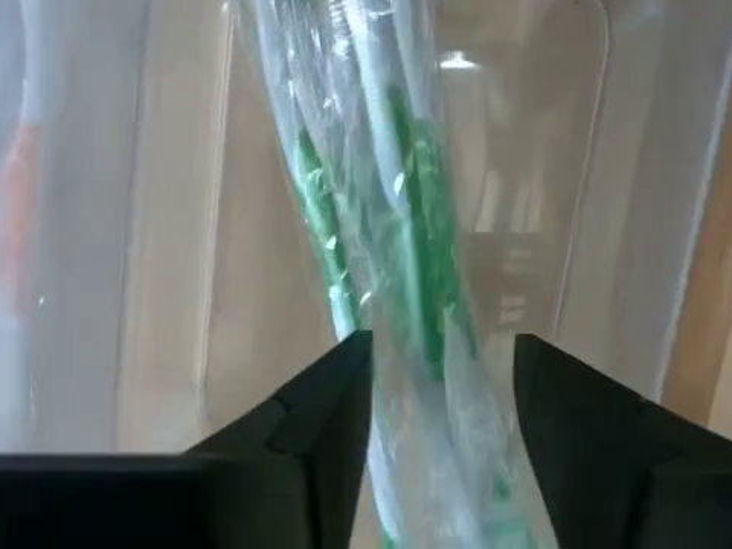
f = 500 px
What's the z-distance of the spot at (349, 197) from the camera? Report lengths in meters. 0.151 m
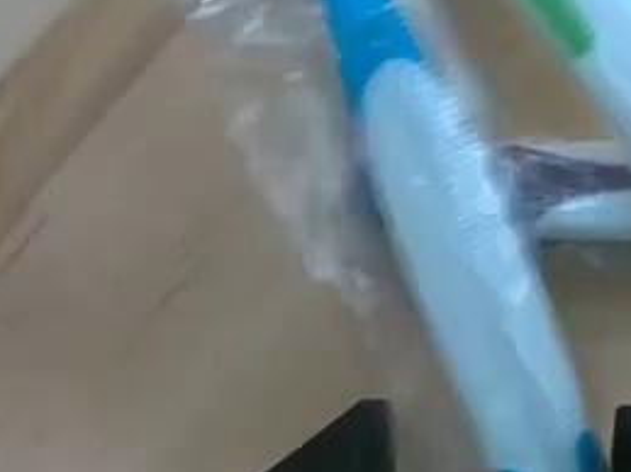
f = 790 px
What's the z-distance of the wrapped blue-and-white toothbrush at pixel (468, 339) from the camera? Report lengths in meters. 0.096 m
